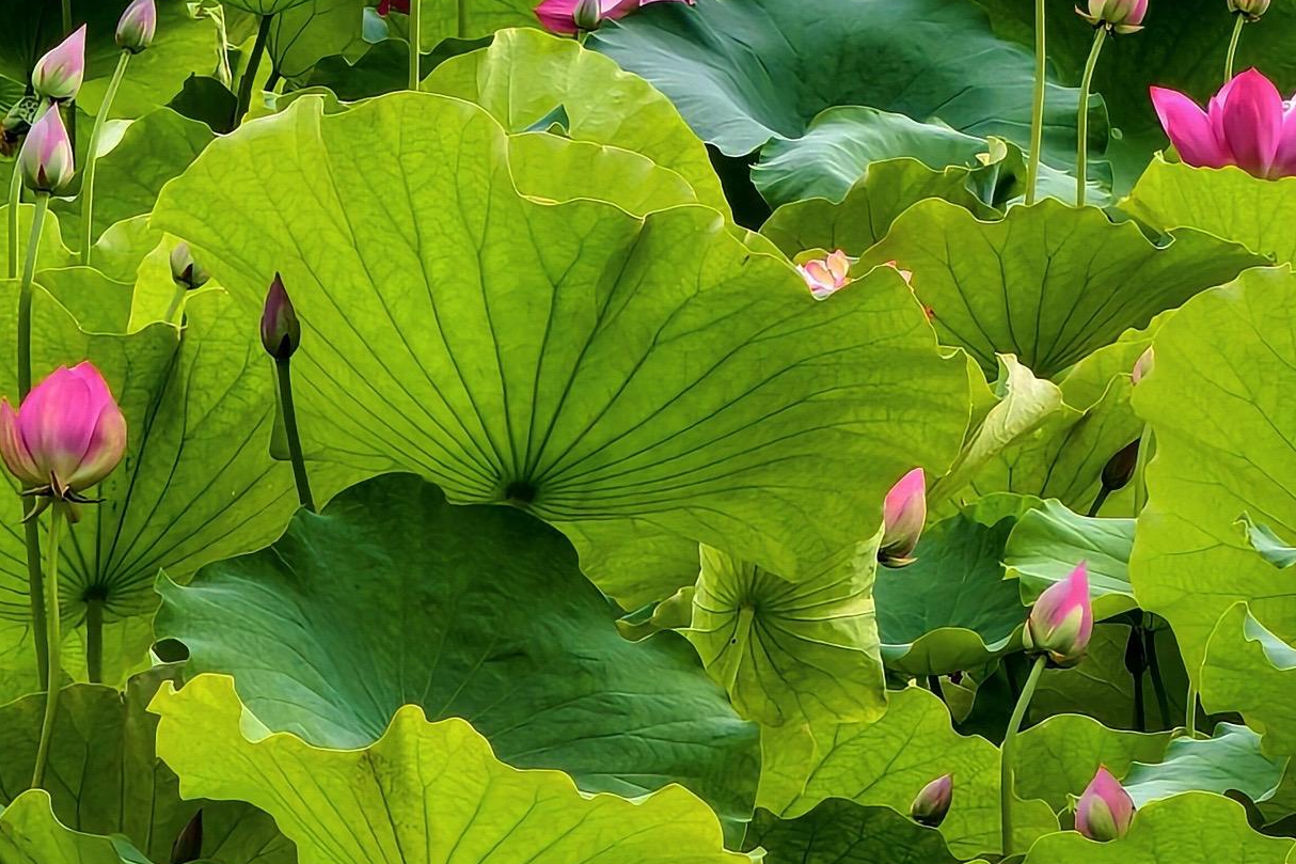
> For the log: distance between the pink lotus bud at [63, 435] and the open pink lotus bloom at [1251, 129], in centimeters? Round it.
120 centimeters
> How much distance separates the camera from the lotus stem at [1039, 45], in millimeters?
3369 millimeters
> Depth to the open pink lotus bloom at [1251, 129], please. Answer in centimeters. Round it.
319 centimeters
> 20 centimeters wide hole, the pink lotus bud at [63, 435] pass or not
yes
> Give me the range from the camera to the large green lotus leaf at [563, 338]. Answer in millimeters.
2595 millimeters
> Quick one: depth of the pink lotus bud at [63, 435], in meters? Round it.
2.44 meters
